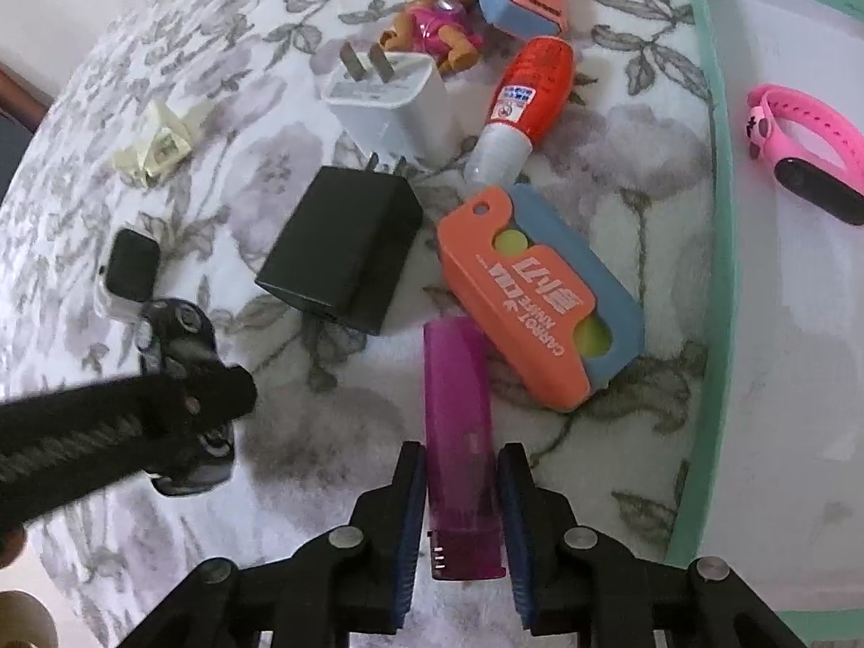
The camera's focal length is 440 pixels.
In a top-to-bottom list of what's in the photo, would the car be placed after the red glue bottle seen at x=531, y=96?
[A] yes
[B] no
[A] yes
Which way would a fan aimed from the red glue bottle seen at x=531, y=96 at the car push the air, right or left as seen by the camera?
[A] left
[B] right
[A] left
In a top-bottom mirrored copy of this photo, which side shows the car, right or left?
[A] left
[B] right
[A] left
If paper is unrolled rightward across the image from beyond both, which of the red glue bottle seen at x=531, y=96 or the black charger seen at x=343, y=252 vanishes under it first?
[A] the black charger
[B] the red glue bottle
[A] the black charger
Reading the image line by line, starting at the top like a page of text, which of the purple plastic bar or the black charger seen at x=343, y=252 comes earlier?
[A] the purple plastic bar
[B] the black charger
[B] the black charger
